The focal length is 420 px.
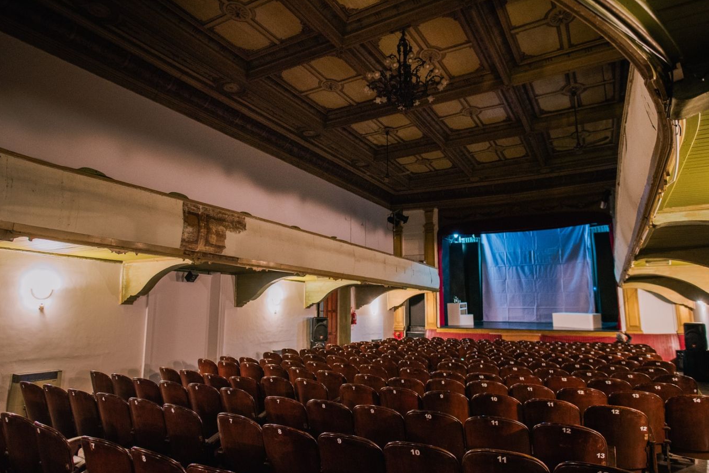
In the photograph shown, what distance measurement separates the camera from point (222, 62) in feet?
23.0

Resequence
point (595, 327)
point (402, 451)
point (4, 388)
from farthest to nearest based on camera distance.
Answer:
point (595, 327)
point (4, 388)
point (402, 451)

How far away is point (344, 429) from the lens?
3164mm

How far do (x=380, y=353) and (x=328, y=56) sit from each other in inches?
209

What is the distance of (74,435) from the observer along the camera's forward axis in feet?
11.9

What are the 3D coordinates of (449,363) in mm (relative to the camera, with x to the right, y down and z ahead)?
(1313, 1754, 5888)

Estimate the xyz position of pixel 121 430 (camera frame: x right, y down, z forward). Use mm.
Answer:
(-1797, 1496, 3257)

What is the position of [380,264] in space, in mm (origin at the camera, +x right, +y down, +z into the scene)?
(638, 698, 10428)

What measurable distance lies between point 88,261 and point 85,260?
43mm

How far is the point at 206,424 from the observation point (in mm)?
3880

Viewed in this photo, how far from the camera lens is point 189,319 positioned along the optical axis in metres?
7.65

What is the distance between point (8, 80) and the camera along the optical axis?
18.1 ft

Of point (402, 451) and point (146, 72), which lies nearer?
point (402, 451)

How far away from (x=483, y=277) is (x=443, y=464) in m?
14.8

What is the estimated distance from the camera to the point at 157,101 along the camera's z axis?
746 cm

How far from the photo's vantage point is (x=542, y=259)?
15318 millimetres

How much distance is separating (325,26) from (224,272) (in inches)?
191

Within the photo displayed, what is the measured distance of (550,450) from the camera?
259 cm

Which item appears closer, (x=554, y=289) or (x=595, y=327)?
(x=595, y=327)

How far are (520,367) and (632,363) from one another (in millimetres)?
1708

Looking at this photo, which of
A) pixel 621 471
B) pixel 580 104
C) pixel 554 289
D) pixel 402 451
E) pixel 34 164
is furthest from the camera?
pixel 554 289

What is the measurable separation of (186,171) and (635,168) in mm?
7030

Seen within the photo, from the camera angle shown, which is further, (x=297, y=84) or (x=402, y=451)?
(x=297, y=84)
